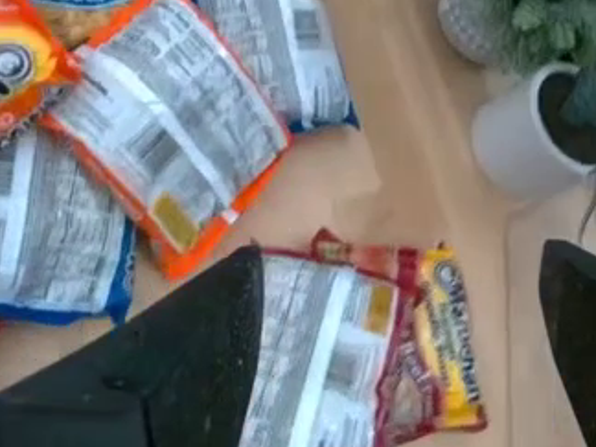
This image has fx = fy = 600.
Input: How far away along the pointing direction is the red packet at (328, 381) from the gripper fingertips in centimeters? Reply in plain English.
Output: 16.4 cm from the fingertips.
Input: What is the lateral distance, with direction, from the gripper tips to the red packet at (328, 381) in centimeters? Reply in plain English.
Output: 1.9 cm left, more or less.
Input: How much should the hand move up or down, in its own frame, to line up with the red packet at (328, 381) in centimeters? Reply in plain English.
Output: A correction of 15.6 cm down.
